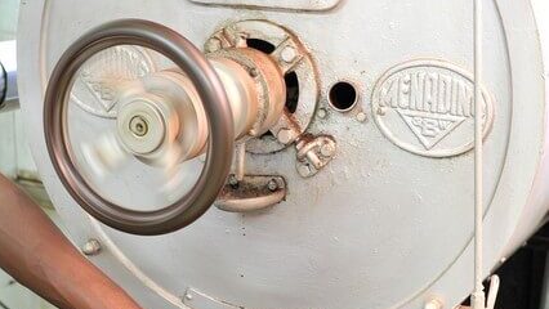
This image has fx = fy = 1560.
1. Give the depth of the central metal hub relative to the camera.
170 centimetres
2. Estimate the camera's range to point x=517, y=138.
180 centimetres
3. Is the round metal wheel in excess of 380 centimetres from the lens?
nope
4. How far does the round metal wheel @ x=206, y=97 sit from the central metal hub @ x=181, y=107?
6 centimetres
5. Quick one: depth of point x=405, y=234?
191 centimetres
